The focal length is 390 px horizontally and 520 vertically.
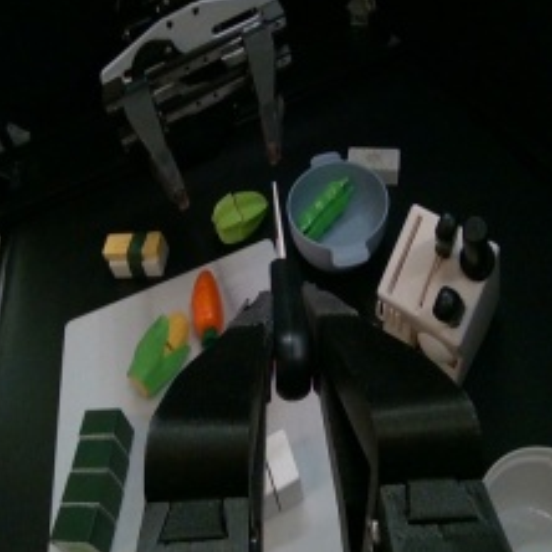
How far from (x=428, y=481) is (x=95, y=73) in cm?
84.2

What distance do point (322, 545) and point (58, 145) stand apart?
0.74m

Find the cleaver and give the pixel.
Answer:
(282, 299)

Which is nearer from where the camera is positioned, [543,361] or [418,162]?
[543,361]

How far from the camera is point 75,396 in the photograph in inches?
17.56

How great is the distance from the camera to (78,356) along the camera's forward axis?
0.48 m

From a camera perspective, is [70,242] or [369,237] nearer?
[369,237]

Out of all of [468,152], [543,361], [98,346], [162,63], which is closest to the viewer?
[162,63]

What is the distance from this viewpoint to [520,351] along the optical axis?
1.323 feet

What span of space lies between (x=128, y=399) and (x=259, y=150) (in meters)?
0.38

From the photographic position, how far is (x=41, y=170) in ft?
2.39

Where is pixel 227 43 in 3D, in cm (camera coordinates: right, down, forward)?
(-3.6, -13.0, 28.5)

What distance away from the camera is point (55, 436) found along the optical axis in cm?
42.4

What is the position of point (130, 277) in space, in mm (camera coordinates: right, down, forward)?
(-201, 1, 537)

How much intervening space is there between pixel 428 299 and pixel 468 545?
26.6 centimetres

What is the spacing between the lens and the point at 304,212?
51.9 centimetres

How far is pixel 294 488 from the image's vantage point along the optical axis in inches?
13.09

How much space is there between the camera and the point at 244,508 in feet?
0.23
